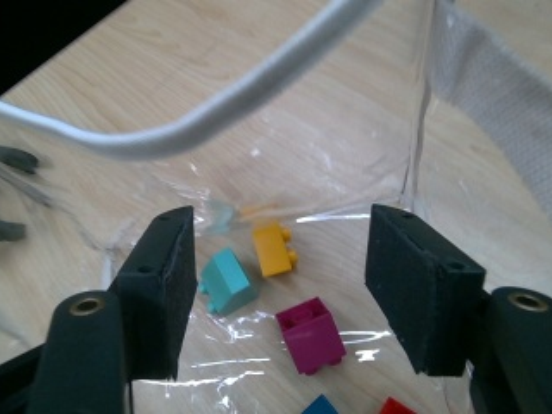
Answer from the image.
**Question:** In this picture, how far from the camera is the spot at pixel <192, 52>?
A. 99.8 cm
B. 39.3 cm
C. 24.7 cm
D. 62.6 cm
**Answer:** B

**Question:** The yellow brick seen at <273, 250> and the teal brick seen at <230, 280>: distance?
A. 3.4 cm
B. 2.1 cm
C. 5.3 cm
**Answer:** A

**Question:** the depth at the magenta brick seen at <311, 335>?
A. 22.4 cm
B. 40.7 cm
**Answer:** A

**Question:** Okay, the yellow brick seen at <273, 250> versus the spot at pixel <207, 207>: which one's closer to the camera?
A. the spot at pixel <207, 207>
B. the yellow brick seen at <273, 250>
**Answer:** B

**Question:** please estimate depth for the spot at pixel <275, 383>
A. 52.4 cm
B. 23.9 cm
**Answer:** B

